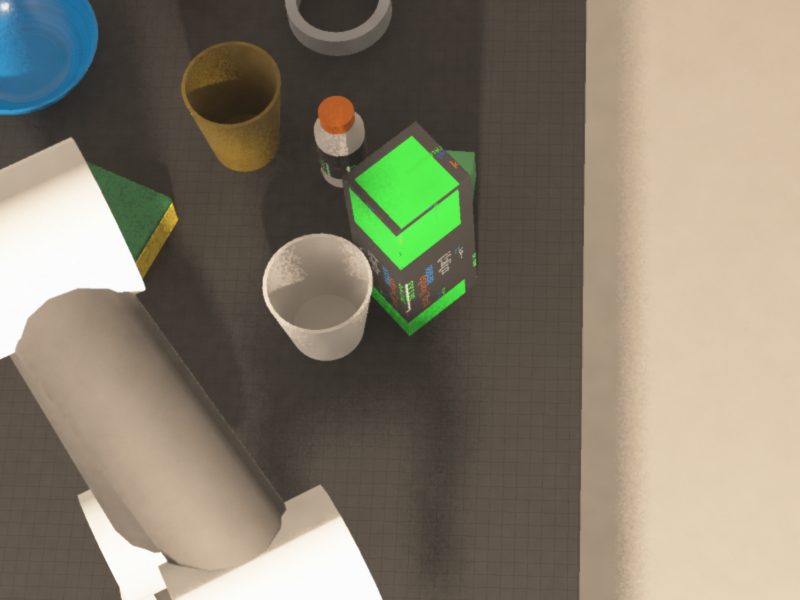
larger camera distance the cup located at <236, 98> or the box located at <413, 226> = the cup
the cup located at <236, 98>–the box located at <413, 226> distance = 31 centimeters
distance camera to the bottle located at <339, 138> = 168 centimeters
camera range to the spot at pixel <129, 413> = 102 centimeters
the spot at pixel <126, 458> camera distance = 102 centimeters
